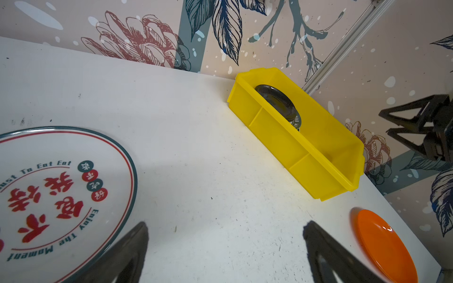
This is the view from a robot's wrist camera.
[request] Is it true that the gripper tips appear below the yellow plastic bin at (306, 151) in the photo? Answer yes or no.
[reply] Yes.
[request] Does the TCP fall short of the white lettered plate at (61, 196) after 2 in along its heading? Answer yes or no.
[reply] Yes.
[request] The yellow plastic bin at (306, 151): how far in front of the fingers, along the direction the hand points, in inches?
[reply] About 9.6 in, forward only.
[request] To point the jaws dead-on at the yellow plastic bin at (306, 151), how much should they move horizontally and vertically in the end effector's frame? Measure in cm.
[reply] The sideways and vertical offset from the gripper's axis to the yellow plastic bin at (306, 151) is 18.7 cm to the right and 9.9 cm down.
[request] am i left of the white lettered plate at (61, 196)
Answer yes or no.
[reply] No.
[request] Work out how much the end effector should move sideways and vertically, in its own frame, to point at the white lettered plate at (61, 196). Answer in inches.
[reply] Move 8.4 in to the left and 2.7 in down.
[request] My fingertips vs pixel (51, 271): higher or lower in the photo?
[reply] In the photo, the fingertips appear higher than pixel (51, 271).
